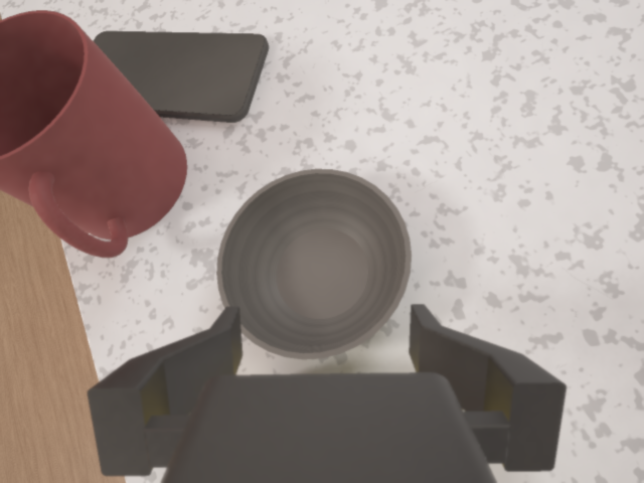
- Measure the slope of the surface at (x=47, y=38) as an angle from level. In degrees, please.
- 90 deg
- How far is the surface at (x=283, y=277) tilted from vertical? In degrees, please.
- 90 deg
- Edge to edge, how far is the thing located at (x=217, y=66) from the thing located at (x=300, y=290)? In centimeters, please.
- 8.4 cm
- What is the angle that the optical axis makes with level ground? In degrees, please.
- 66 deg
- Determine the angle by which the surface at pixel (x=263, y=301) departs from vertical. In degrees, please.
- 45 deg
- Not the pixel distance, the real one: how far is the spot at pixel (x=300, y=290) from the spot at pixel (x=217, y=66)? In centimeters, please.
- 18.8 cm
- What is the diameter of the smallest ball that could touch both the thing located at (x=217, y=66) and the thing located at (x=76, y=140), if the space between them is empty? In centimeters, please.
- 0.7 cm
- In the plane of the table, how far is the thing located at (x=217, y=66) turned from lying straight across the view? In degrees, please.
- 13 deg
